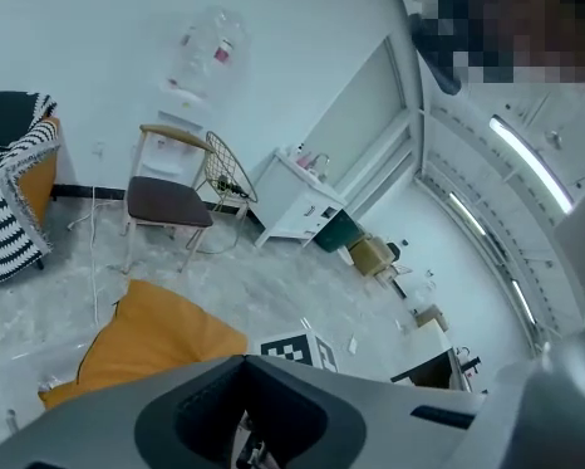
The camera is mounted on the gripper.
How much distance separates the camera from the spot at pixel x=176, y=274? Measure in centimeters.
Approx. 96.0 centimeters.
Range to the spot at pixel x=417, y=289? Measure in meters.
Approx. 5.049 meters.
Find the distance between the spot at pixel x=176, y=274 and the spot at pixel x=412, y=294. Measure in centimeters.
Approx. 607.5 centimeters.
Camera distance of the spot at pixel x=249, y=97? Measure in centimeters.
Approx. 119.4 centimeters.
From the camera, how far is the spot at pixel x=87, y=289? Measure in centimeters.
Approx. 51.9 centimeters.
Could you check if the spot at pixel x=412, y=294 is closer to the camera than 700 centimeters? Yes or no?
Yes.
